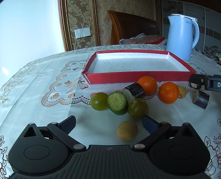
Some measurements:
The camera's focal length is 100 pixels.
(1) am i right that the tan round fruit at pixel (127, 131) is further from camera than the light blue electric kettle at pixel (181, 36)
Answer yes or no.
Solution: No.
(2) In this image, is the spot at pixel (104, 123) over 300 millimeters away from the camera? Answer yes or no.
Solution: No.
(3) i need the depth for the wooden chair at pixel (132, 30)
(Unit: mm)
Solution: 1322 millimeters.
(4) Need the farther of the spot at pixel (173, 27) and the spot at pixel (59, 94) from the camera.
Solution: The spot at pixel (173, 27).
